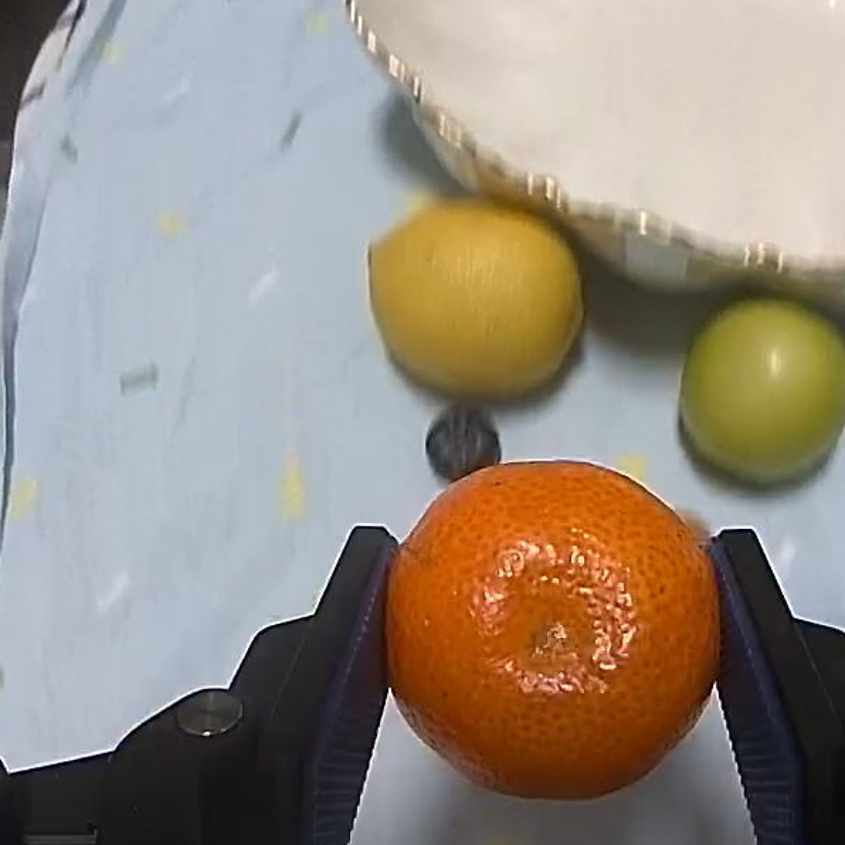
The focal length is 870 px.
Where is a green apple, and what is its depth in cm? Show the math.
Location: (764, 392)
Endpoints: (735, 483), (795, 304)
Apparent span = sqrt((795 - 735)**2 + (483 - 304)**2) = 189 px
Real span ~ 5.1 cm
Distance from the camera = focal length * real span / apparent span = 870 * 5.1 / 189 = 23.5 cm
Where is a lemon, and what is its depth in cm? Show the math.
Location: (474, 297)
Endpoints: (370, 305), (580, 292)
Apparent span = sqrt((580 - 370)**2 + (305 - 292)**2) = 210 px
Real span ~ 5.7 cm
Distance from the camera = focal length * real span / apparent span = 870 * 5.7 / 210 = 23.6 cm
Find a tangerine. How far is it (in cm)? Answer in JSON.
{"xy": [556, 623], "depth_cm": 9.4}
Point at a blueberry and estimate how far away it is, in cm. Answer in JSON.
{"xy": [464, 441], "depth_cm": 24.2}
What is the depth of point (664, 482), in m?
0.244
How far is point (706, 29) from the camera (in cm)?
34.2
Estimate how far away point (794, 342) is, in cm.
21.9
